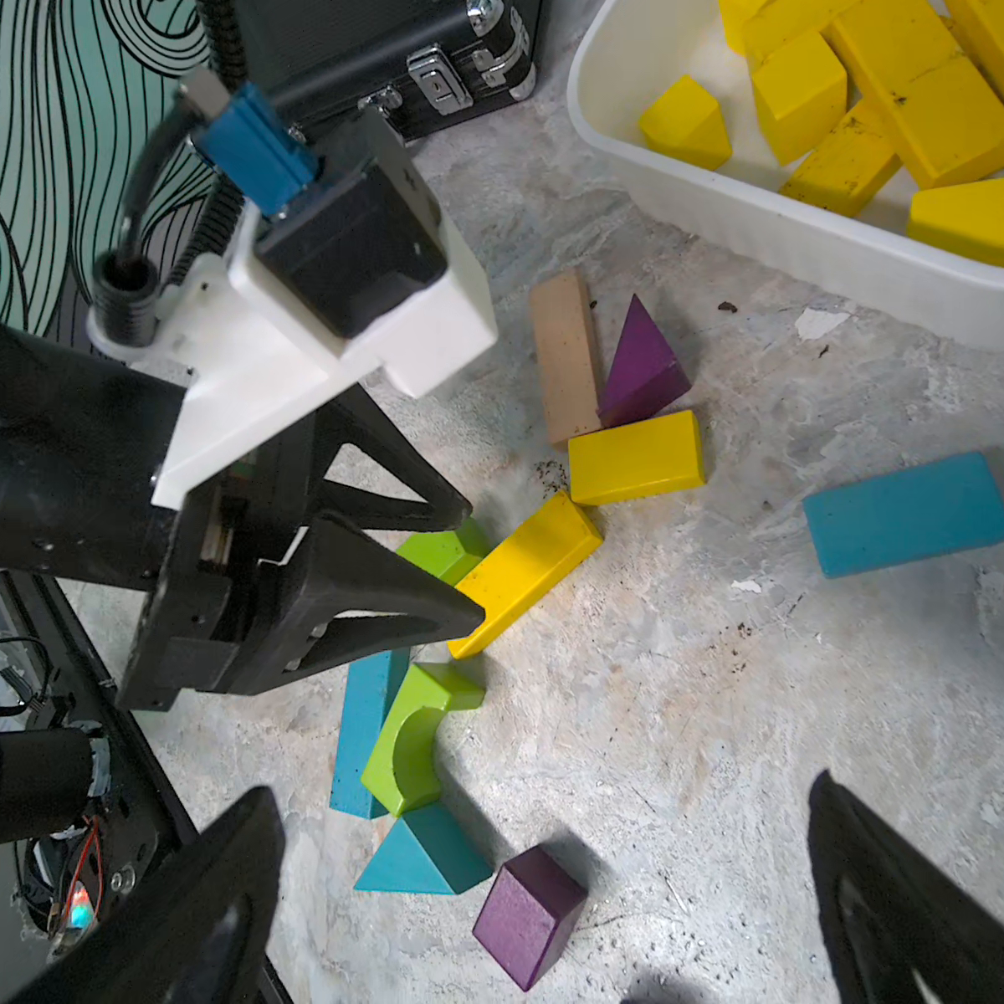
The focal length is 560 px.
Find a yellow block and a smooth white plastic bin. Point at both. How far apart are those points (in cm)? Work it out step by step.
Yellow block: at (557, 538), depth ≈ 26.6 cm
Smooth white plastic bin: at (630, 53), depth ≈ 27.8 cm
Difference across the image ≈ 22.5 cm
Depth difference = 27.8 - 26.6 = 1.2 cm
Distance = √(difference across the image² + depth difference²) = √(22.5² + 1.2²) = 22.5 cm
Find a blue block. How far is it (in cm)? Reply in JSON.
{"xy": [931, 510], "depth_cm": 20.2}
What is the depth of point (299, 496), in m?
0.15
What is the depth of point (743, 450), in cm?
25.2
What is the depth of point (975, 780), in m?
0.19
